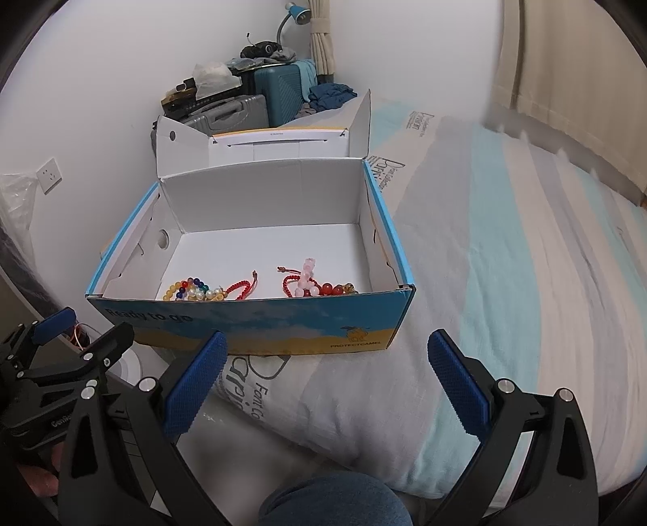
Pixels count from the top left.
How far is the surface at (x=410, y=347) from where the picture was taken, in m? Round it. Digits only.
0.27
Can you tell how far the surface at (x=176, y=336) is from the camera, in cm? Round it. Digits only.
23
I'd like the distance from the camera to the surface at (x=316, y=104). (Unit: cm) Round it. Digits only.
103
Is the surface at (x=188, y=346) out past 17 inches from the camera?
Nope.
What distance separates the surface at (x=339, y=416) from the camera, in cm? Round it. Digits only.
22
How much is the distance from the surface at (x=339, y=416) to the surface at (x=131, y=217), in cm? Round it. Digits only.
36
